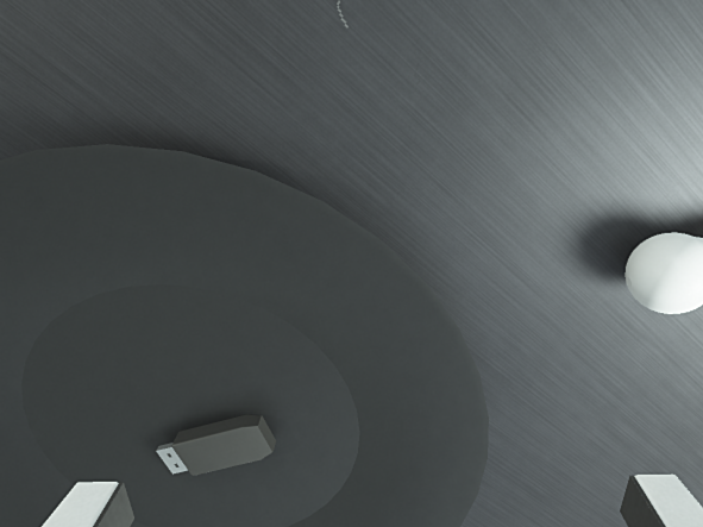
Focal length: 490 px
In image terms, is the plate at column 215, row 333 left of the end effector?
yes

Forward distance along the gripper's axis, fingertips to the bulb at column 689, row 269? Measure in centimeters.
approx. 6.7 cm

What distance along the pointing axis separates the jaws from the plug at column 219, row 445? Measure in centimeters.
approx. 8.5 cm

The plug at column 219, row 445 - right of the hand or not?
no

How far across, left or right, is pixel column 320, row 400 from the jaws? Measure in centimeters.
2.3 cm to the left

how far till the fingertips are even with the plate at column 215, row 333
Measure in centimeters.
approx. 9.2 cm

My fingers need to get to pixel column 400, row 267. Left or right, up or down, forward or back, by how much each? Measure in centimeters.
0.8 cm to the right, then 1.5 cm up, then 7.6 cm forward

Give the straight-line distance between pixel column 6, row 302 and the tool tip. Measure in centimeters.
approx. 15.7 cm

